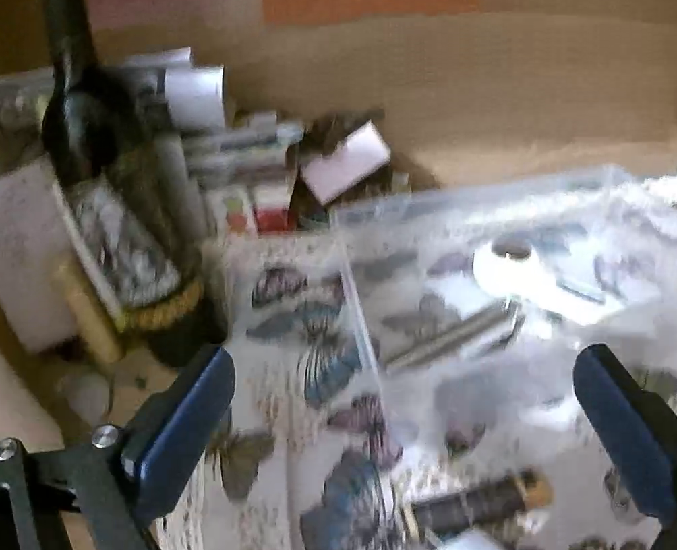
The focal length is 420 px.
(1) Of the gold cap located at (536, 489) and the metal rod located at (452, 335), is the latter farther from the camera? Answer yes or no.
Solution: Yes.
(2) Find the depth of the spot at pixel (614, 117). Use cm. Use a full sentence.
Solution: Seen from the camera, the spot at pixel (614, 117) lies at a depth of 39.1cm.
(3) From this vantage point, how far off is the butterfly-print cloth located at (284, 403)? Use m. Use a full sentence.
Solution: In this image, the depth of the butterfly-print cloth located at (284, 403) is roughly 0.256m.
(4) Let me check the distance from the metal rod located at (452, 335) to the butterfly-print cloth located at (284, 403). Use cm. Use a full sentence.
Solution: Measured in 3D, the distance from the metal rod located at (452, 335) to the butterfly-print cloth located at (284, 403) is 12.0cm.
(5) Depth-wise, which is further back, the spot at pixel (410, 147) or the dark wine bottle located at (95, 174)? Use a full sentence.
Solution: Between the spot at pixel (410, 147) and the dark wine bottle located at (95, 174), the object deeper in the scene is the spot at pixel (410, 147).
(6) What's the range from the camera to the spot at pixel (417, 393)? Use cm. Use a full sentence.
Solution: In camera coordinates, the spot at pixel (417, 393) has a depth of 24.6cm.
